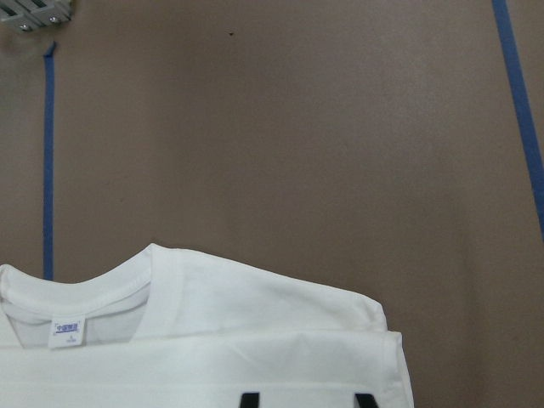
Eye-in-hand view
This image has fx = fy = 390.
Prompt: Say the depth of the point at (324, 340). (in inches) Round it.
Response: ~11 in

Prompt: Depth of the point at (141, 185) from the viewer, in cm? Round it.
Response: ~34 cm

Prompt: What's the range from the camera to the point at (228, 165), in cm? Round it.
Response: ~33 cm

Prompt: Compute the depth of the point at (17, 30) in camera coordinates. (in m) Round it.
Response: ~0.40 m

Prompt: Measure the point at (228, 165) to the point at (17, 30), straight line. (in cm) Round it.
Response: ~27 cm

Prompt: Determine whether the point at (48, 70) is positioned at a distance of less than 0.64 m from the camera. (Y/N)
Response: Y

